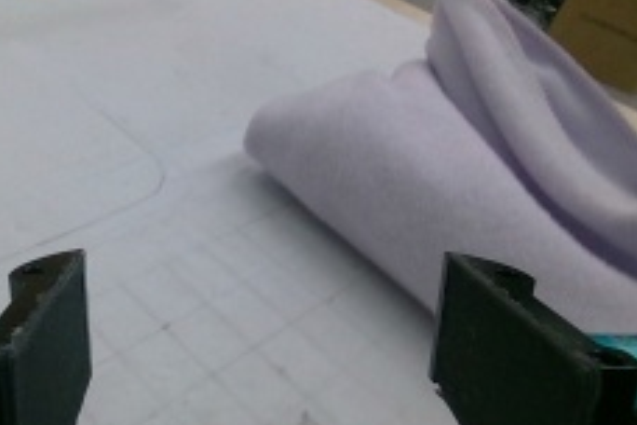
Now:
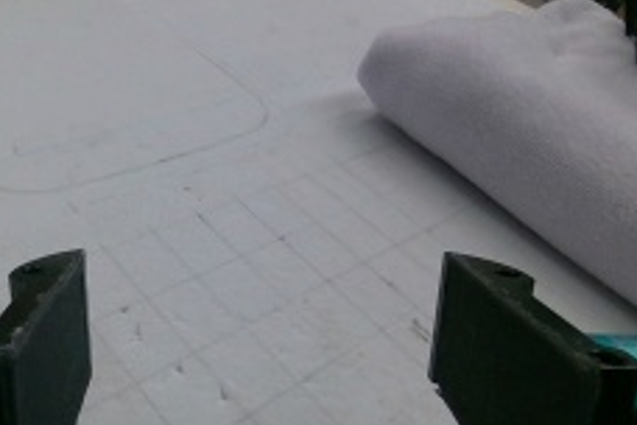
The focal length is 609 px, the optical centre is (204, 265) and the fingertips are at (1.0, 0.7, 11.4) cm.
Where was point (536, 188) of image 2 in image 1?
[433, 252]
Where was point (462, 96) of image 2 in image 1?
[345, 161]
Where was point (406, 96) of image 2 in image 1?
[290, 163]
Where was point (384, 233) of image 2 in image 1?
[279, 309]
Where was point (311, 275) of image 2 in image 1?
[194, 369]
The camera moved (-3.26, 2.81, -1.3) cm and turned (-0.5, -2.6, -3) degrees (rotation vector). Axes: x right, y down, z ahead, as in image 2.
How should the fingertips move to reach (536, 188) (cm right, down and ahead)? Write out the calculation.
Match in image 1: (433, 252)
Lens distortion: small
With the camera's turn undone = (433, 252) rotated by (0.5, 2.6, 3) degrees = (466, 259)
Disparity in y = 259 - 188 = 71 px
Pixels from centre = 259 - 265 = -6 px
Depth = (focal length × move down - pixels from centre × move ahead) / disparity = (609 × 2.81 - (-6) × (-1.3)) / 71 = (1711.29 - 7.8) / 71 = 1703.49 / 71 = 24.0 cm
Right of the camera = (x - centre x) × depth / focal length = (536 - 204) × 24.0 / 609 = 13.1 cm
Down from the camera = (y - centre y) × depth / focal length = (188 - 265) × 24.0 / 609 = -3.0 cm
From the fingertips = (right, down, depth) - fingertips = (13.1, -3.0, 24.0) - (1.0, 0.7, 11.4) = (12.1, -3.7, 12.6) cm
Between the fingers? no
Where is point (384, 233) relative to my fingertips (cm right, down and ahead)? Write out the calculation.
Match in image 1: (279, 309)
Lens distortion: small
With the camera's turn undone = (279, 309) rotated by (0.5, 2.6, 3) degrees = (305, 309)
Disparity in x = 305 - 384 = -79 px
Pixels from centre = 305 - 204 = 101 px
Depth = (focal length × move right - pixels from centre × move ahead) / disparity = (609 × (-3.26) - 101 × (-1.3)) / (-79) = (-1985.34 - (-131.3)) / (-79) = -1854.04 / (-79) = 23.5 cm
Right of the camera = (x - centre x) × depth / focal length = (384 - 204) × 23.5 / 609 = 6.9 cm
Down from the camera = (y - centre y) × depth / focal length = (233 - 265) × 23.5 / 609 = -1.2 cm
From the fingertips = (right, down, depth) - fingertips = (6.9, -1.2, 23.5) - (1.0, 0.7, 11.4) = (5.9, -1.9, 12.1) cm
Between the fingers? no
